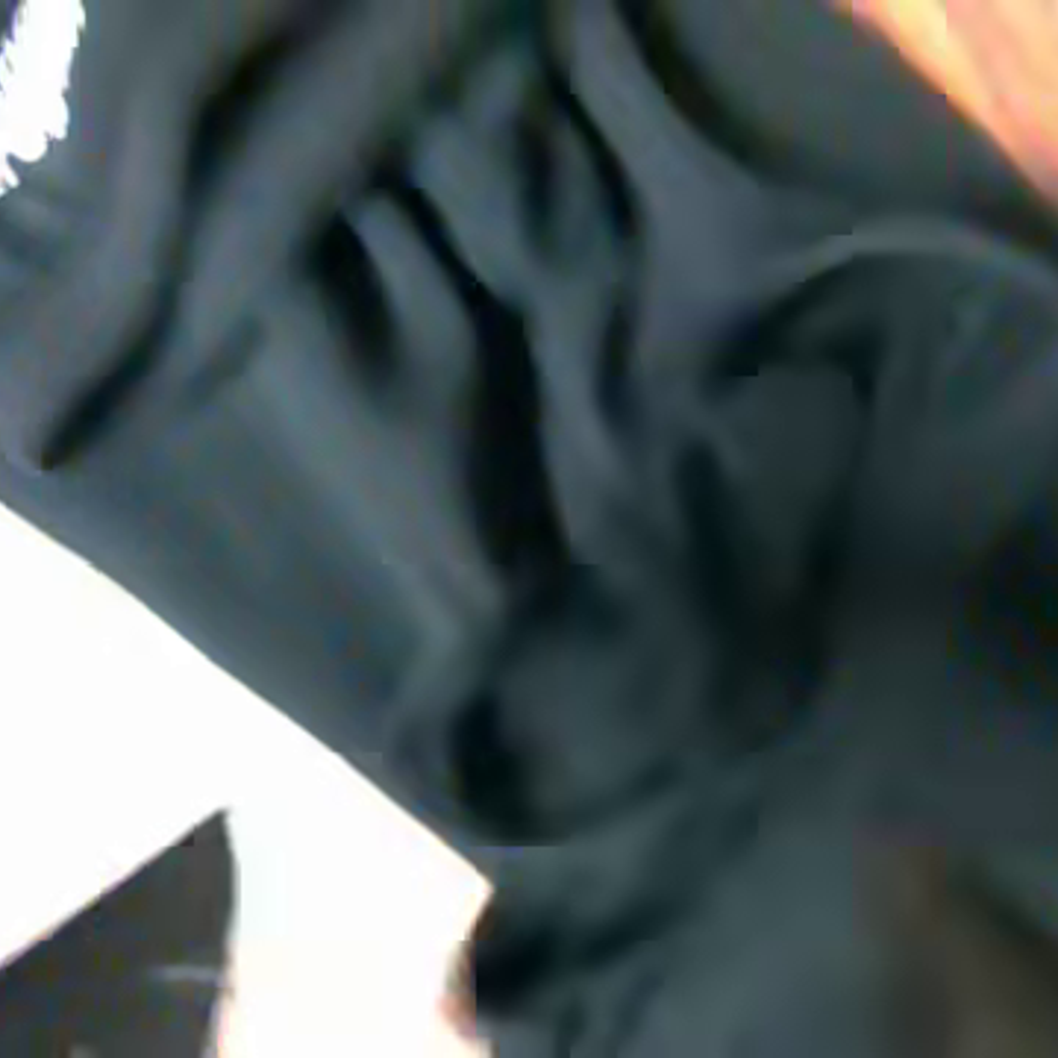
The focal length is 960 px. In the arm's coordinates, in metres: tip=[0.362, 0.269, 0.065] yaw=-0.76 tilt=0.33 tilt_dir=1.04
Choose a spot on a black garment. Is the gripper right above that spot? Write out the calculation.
Black garment: pixel (756, 545)
Where the gripper would land: (593, 695)
Gap right in the picture ≈ 0.026 m
Gap up in the picture ≈ 0.025 m
Picture right, in the arm's axes = (cos(yaw), sin(yaw)) = (cos(-0.76), sin(-0.76)) = (0.725, -0.689)
Picture up, in the arm's axes = (-sin(yaw), cos(yaw)) = (0.689, 0.725)
Move = gap right * picture right + gap up * picture up = 0.026 * (0.725, -0.689) + 0.025 * (0.689, 0.725) = (0.036, 0.000) m
Goal = tip + move = (0.362, 0.269) + (0.036, 0.000) = (0.398, 0.269) m
Length of the move = sqrt(0.036^2 + 0.000^2) = 0.036 m
Lined up (within 0.02 m)? 0.036 >= 0.02, so no
